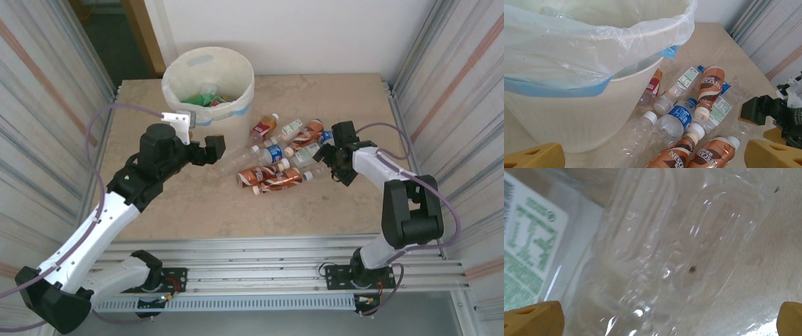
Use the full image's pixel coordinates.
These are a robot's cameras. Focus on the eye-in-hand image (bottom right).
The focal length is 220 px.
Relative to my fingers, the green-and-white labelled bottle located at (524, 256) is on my left.
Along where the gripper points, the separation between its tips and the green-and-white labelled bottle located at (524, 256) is 3.0 centimeters.
